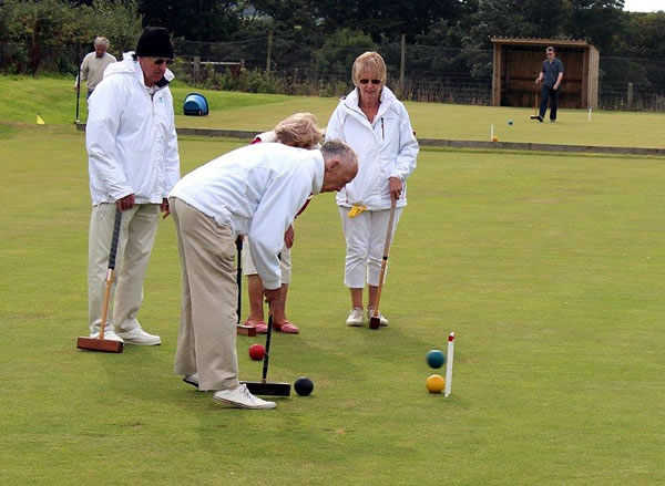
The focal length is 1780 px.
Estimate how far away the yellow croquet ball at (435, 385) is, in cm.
868.6
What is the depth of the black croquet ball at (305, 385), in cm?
855.9
